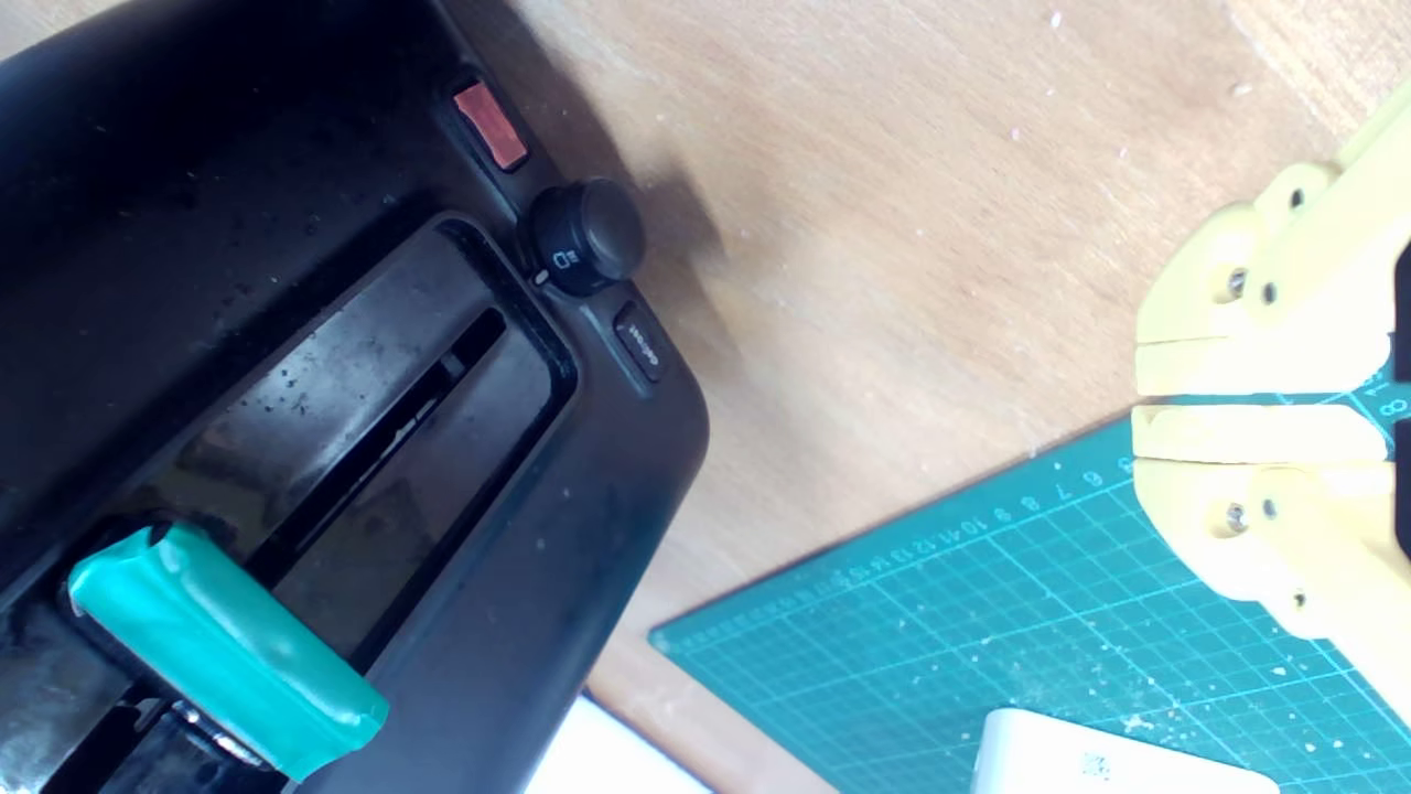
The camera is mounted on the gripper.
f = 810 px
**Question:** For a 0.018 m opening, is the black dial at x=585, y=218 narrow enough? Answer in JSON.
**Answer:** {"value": false}

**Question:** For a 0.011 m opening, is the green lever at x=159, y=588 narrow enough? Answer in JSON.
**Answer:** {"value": false}

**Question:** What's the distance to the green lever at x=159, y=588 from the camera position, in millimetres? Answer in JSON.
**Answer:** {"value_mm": 151}

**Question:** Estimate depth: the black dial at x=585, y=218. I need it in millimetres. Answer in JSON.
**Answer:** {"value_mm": 258}

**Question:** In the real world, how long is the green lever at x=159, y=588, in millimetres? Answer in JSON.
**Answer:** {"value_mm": 62}

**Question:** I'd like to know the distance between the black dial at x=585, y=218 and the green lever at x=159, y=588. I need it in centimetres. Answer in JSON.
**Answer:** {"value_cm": 15.8}

